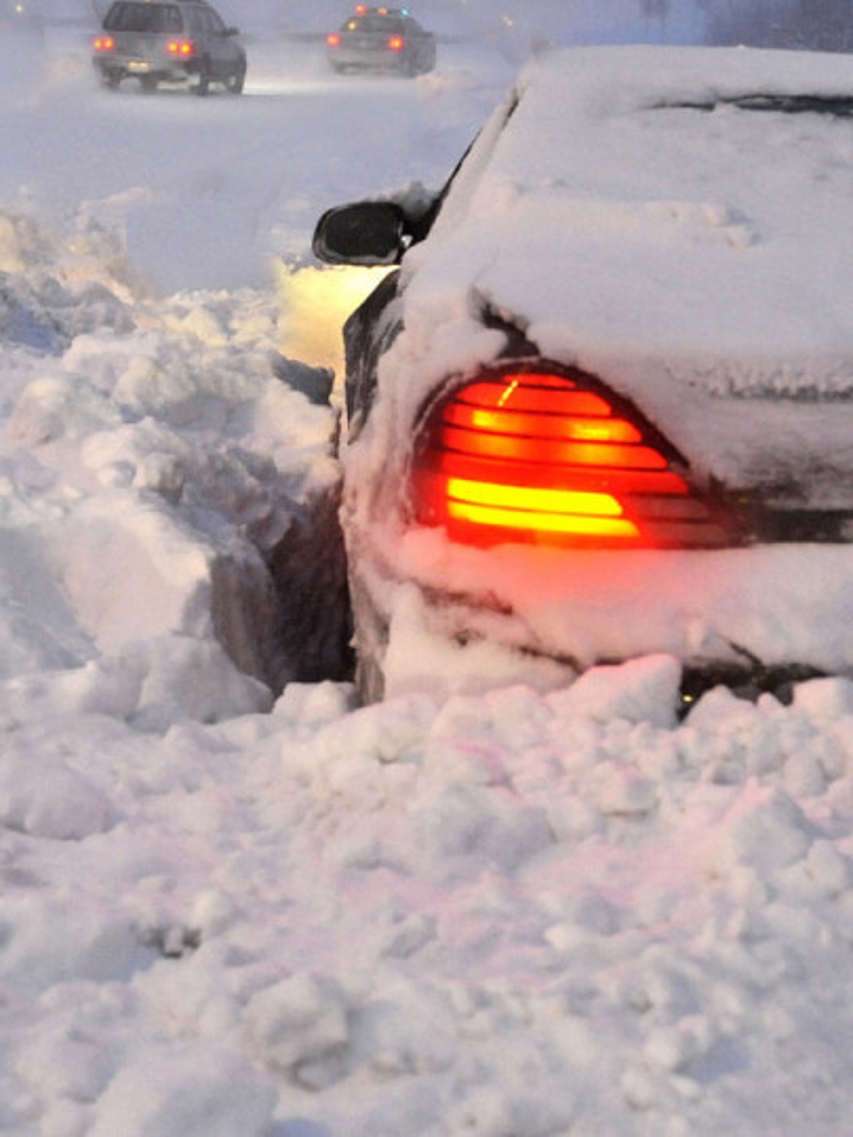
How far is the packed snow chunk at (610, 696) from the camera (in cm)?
235.5
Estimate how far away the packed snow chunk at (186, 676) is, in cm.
297.5
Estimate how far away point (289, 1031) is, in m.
1.789
